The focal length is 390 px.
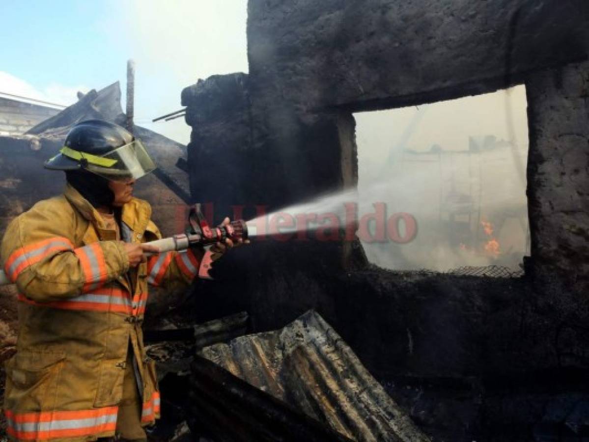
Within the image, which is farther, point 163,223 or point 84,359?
point 163,223

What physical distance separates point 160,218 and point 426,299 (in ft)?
23.8

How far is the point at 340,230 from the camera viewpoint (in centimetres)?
400

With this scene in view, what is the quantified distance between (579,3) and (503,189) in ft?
44.5

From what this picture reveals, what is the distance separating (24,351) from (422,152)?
1512 cm

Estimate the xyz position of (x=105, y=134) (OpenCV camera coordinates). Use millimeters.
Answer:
(-1195, -549, 2459)

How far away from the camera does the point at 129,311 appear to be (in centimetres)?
245

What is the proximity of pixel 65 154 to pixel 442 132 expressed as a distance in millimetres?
17321

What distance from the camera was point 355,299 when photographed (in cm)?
388

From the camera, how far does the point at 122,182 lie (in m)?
2.49

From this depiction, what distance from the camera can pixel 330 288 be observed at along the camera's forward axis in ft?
13.3

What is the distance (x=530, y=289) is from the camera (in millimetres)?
3064

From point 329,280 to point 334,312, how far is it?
1.11 feet

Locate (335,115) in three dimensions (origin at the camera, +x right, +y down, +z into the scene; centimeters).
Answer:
(42, -107, 395)

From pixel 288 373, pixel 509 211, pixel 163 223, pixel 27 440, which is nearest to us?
pixel 27 440

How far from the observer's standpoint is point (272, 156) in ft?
14.4

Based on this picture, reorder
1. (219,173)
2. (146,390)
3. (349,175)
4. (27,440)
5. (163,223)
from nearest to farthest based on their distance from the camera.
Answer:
1. (27,440)
2. (146,390)
3. (349,175)
4. (219,173)
5. (163,223)

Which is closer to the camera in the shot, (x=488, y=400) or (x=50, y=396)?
(x=50, y=396)

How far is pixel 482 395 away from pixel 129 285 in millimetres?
2945

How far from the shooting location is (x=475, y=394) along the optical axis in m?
3.29

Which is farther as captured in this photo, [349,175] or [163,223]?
[163,223]

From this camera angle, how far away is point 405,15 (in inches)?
134

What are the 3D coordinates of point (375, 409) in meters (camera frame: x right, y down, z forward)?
(0.55, 1.28, 2.65)
